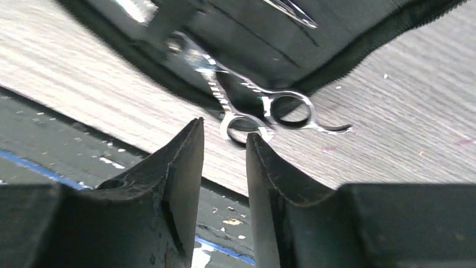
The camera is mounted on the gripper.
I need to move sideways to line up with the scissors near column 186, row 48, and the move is 1.7 cm to the left.
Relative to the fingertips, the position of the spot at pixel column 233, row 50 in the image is higher.
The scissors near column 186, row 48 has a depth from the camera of 15.5 cm.
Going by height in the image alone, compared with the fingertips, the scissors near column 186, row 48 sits higher.
